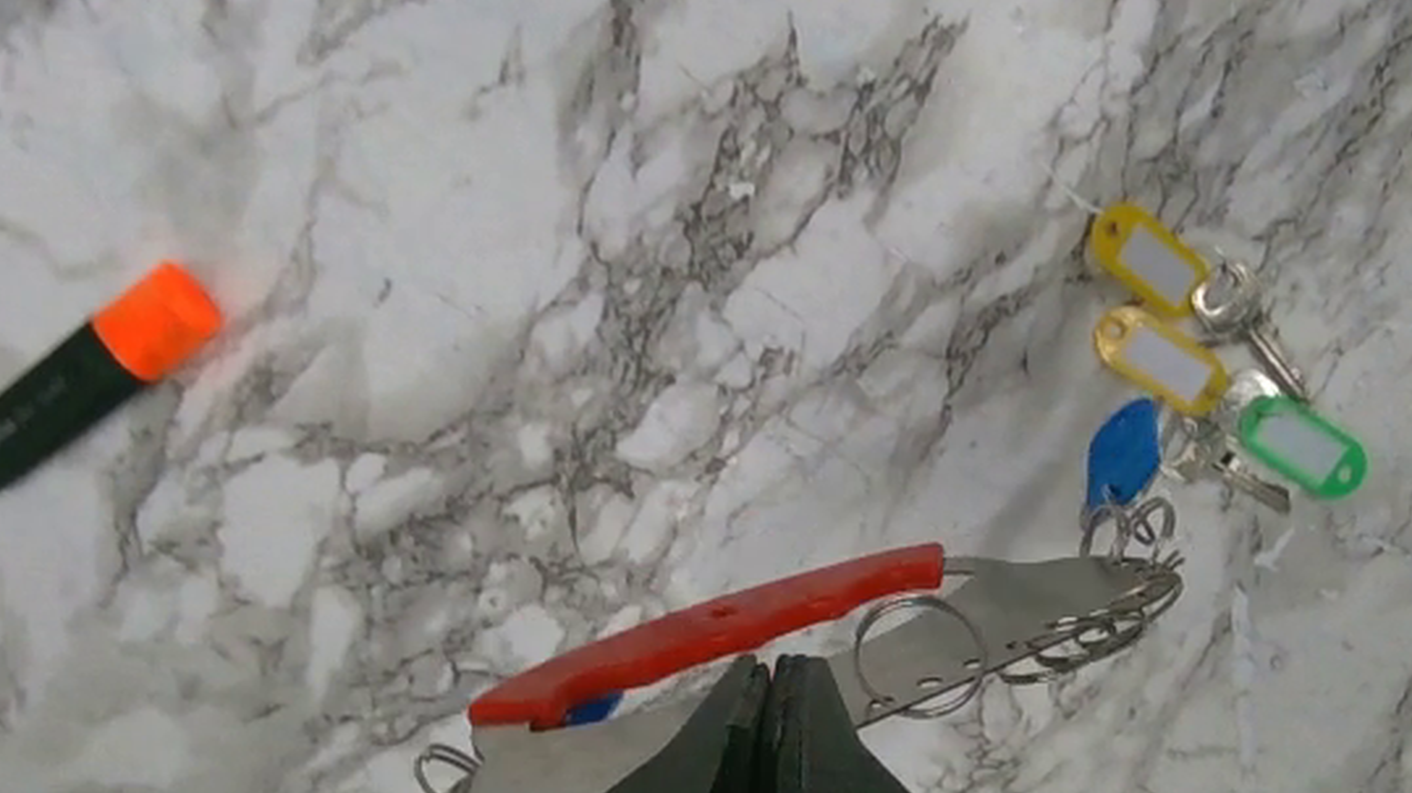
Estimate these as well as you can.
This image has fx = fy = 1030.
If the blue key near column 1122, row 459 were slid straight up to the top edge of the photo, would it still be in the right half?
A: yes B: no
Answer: A
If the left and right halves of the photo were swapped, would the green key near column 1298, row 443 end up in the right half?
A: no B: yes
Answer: A
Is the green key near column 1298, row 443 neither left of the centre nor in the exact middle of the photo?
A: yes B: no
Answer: A
